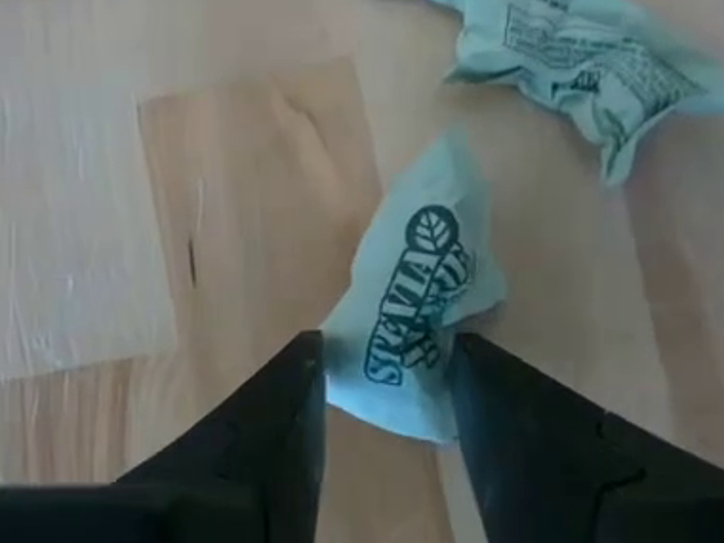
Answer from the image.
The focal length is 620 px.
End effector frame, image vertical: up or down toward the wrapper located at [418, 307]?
Camera frame says up.
